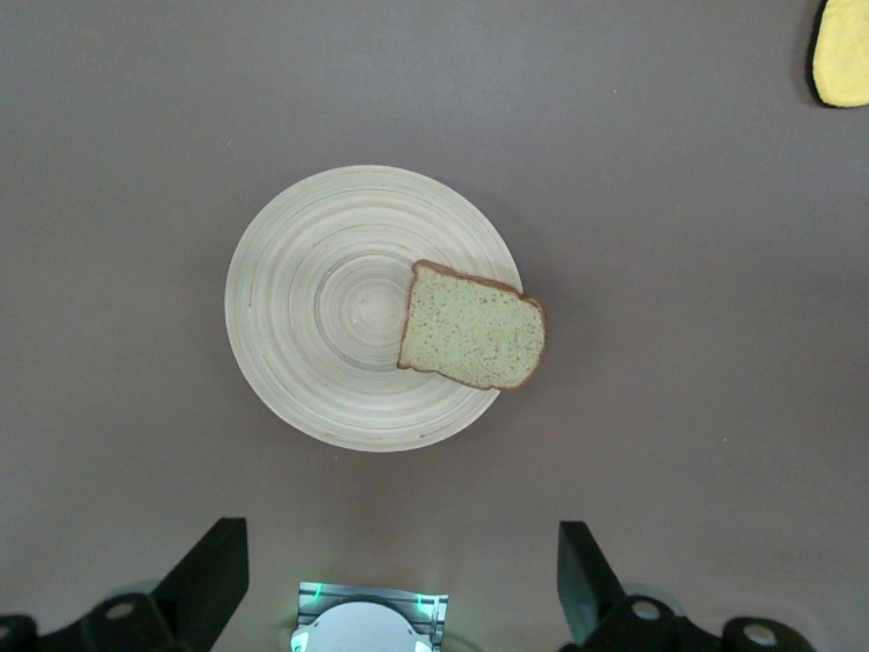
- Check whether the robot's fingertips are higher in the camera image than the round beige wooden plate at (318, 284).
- no
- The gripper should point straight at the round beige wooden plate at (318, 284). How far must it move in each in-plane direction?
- 115 millimetres to the left, 78 millimetres up
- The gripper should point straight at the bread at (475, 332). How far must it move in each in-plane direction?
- 46 millimetres to the right, 31 millimetres up
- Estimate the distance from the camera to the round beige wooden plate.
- 544 millimetres
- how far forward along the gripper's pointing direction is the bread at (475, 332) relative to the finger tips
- 363 millimetres
